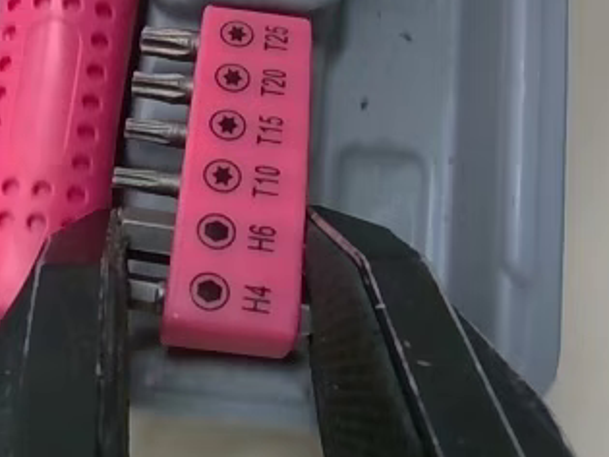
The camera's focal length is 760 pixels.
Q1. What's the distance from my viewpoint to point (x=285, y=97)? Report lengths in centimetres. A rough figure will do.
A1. Depth: 10 cm.

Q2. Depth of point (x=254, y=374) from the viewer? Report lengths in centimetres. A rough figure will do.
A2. About 10 cm.

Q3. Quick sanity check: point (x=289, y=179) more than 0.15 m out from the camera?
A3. No.

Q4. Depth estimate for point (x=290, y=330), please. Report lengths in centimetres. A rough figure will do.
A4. Around 9 cm.

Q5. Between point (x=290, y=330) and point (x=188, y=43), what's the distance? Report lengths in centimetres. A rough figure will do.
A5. Just about 4 cm.

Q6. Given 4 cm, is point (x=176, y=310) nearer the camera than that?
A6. No.

